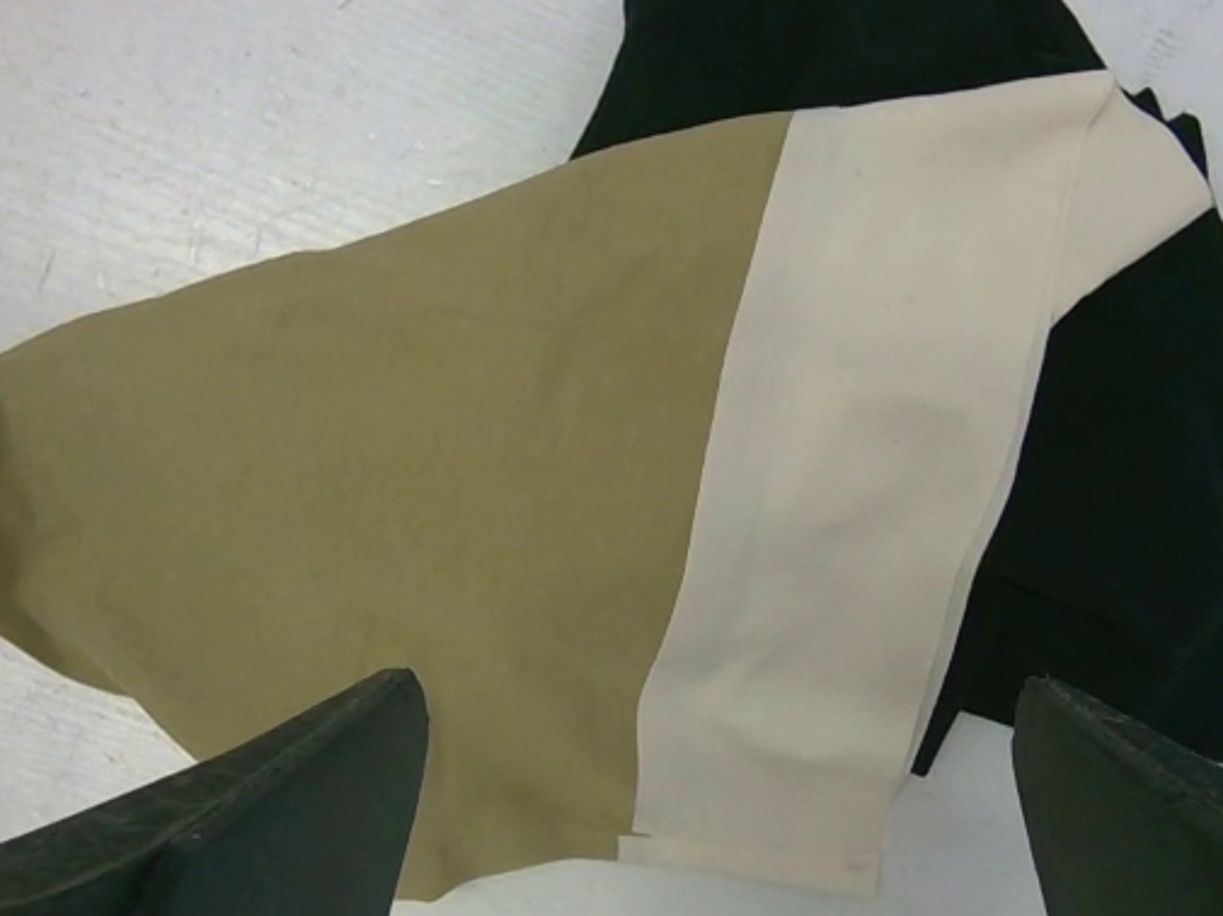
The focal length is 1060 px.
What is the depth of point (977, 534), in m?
0.26
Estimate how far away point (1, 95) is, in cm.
26.5
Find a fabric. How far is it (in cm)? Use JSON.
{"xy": [563, 451], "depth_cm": 25.3}
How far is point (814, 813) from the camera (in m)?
0.30
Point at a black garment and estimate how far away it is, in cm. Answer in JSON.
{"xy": [1141, 585], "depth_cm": 27.6}
